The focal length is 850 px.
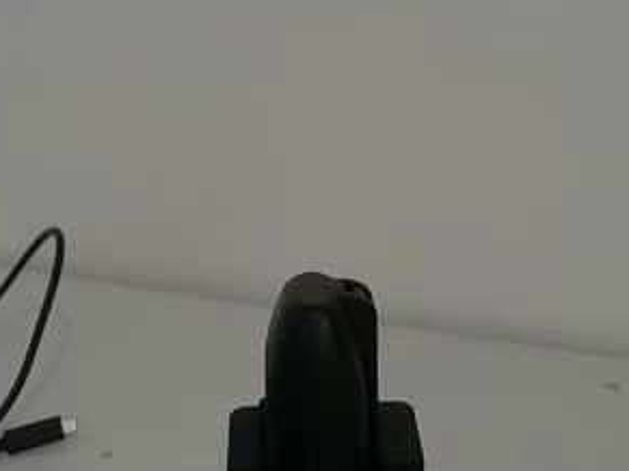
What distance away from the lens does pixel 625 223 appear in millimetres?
516

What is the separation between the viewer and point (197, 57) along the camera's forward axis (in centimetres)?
51.6

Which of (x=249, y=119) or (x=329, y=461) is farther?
(x=249, y=119)

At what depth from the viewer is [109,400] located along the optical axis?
46.3cm

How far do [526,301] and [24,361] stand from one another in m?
0.311

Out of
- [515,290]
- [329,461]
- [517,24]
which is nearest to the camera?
[329,461]

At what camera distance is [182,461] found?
0.427 meters

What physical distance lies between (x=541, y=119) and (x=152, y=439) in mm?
283

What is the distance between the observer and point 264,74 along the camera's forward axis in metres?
0.514

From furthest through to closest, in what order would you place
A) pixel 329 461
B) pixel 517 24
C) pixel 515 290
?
pixel 515 290, pixel 517 24, pixel 329 461

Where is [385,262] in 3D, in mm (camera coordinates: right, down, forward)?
(46, 18, 557)

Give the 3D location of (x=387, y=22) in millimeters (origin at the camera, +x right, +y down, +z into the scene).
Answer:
(41, -121, 487)

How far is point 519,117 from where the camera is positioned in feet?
1.638

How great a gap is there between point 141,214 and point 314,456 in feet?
1.438

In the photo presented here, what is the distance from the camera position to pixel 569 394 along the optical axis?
493 mm

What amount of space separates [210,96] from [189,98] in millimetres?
14

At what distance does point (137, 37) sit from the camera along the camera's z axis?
1.697 ft

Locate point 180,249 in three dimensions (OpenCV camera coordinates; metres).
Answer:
(-0.092, 0.010, 0.578)

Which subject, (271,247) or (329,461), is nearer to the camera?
(329,461)

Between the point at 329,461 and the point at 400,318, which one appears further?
the point at 400,318

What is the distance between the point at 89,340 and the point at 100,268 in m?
0.095

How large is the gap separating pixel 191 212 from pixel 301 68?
4.97 inches

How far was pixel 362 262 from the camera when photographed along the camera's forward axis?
0.559m
